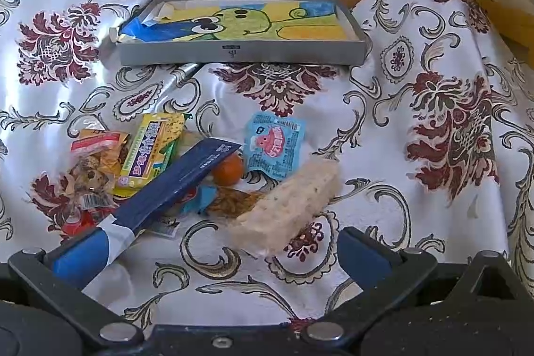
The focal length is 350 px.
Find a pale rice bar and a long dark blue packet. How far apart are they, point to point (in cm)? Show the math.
Pale rice bar: at (290, 207), depth ≈ 26.1 cm
Long dark blue packet: at (181, 183), depth ≈ 29.9 cm
Difference across the image ≈ 8.7 cm
Depth difference = 29.9 - 26.1 = 3.8 cm
Straight-line distance = √(difference across the image² + depth difference²) = √(8.7² + 3.8²) = 9.5 cm
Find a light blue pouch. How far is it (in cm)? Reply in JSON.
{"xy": [275, 146], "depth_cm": 38.1}
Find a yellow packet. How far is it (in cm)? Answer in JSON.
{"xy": [153, 155], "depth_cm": 35.6}
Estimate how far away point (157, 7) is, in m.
0.64
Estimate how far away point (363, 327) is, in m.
0.06
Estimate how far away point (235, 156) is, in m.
0.36
